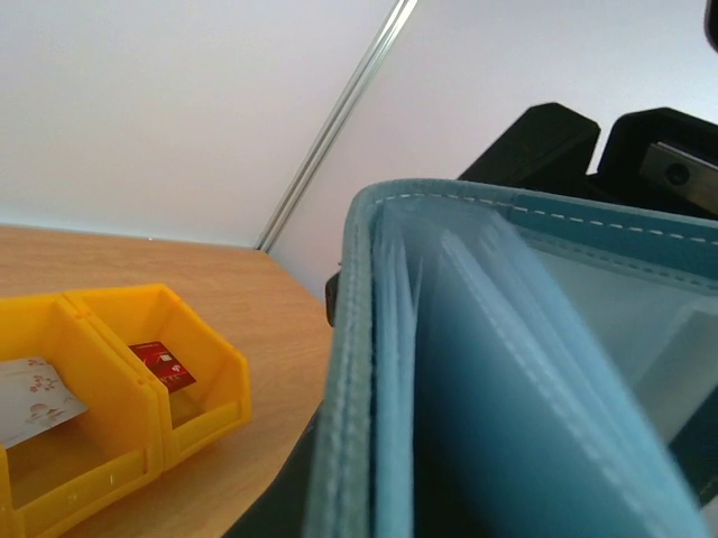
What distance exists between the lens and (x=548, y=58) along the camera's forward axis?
2.546 feet

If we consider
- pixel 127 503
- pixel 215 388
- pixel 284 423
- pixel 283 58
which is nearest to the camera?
pixel 127 503

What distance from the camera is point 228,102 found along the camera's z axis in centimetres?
74.8

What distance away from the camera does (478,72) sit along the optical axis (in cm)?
83.6

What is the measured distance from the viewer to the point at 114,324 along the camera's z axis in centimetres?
43.8

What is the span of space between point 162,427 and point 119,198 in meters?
0.475

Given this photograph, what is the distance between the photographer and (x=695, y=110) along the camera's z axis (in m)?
0.669

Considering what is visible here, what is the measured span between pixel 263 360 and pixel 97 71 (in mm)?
443

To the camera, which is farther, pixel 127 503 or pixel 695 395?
pixel 127 503

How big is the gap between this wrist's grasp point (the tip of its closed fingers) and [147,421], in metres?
0.313

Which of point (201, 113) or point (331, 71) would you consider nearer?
point (201, 113)

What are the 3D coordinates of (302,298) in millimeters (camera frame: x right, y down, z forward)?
(-108, 67, 897)

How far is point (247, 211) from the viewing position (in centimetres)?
94.4

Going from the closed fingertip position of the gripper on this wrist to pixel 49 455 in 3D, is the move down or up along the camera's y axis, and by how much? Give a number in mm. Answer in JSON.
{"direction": "down", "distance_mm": 114}

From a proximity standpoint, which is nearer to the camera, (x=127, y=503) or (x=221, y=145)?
(x=127, y=503)

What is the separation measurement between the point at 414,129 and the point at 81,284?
0.654m

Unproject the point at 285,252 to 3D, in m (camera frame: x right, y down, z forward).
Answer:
(-0.163, -0.030, 1.023)

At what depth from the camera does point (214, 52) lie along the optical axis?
673 millimetres

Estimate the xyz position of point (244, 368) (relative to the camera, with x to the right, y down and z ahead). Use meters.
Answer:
(-0.117, 0.107, 0.459)

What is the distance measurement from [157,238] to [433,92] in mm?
602

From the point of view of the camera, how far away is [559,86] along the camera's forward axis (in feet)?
2.516

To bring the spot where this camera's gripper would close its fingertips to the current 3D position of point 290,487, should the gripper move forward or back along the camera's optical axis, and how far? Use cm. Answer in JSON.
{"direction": "back", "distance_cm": 3.6}

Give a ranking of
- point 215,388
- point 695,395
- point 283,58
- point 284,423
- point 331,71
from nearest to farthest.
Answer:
point 695,395 → point 215,388 → point 284,423 → point 283,58 → point 331,71

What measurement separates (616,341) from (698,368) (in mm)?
18

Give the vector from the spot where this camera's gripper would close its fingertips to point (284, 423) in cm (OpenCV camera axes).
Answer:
(-8.7, 15.8, 43.9)

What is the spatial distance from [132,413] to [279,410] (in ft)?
0.740

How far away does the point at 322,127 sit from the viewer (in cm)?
96.3
